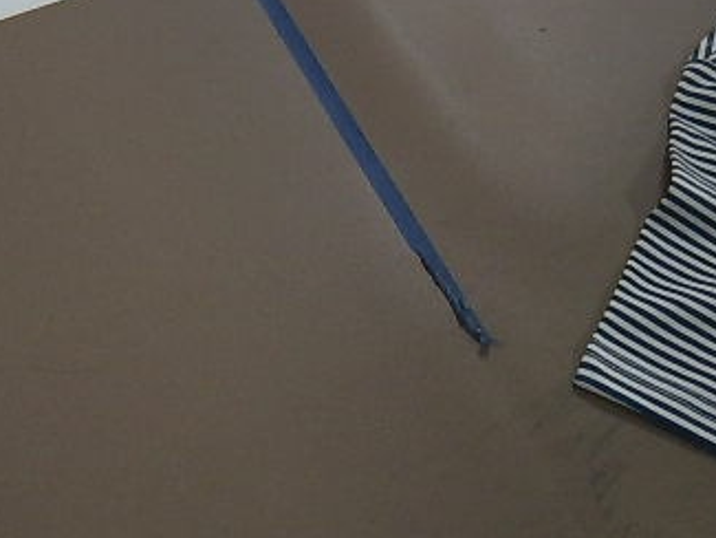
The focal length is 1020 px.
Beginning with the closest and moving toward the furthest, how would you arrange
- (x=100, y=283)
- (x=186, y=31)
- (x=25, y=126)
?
1. (x=100, y=283)
2. (x=25, y=126)
3. (x=186, y=31)

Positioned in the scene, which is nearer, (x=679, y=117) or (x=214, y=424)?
(x=214, y=424)

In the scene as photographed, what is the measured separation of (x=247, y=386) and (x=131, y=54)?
0.593 ft

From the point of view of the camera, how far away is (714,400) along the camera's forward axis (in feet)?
1.469

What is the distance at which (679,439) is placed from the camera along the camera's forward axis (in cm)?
44.0

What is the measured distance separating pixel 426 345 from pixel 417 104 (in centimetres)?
12.6

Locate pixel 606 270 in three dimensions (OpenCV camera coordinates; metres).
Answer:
(0.114, 0.000, 0.473)

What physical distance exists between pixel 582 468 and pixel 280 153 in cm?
19.6

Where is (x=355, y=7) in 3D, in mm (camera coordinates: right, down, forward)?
(-1, -134, 523)

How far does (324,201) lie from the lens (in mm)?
473

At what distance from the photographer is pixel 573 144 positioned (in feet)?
1.645

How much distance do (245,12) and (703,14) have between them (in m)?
0.243

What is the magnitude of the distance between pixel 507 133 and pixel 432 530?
0.196 m

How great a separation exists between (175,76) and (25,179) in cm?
8.8

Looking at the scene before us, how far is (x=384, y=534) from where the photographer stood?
41.0cm

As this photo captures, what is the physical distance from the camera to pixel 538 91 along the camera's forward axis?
51.3cm

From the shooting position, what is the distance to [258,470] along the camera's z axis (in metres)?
0.416

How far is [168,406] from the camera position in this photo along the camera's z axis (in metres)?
0.424

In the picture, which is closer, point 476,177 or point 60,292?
point 60,292

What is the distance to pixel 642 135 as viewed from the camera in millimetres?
508

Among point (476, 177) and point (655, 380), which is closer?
point (655, 380)

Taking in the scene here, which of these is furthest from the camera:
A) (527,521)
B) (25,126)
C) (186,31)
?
(186,31)

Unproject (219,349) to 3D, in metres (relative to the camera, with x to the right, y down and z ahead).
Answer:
(-0.059, 0.034, 0.437)
